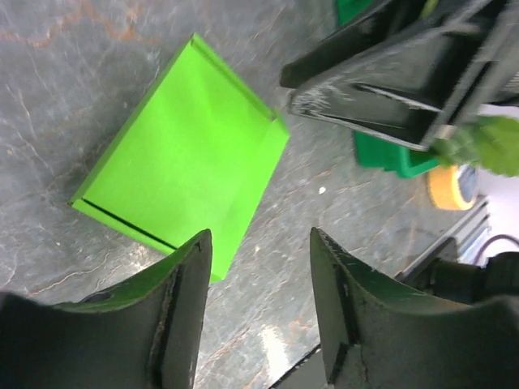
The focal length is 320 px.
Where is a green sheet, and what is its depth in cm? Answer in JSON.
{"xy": [188, 166], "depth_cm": 19.9}
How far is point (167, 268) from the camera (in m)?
0.10
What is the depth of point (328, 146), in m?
0.33
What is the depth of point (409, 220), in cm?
44.8
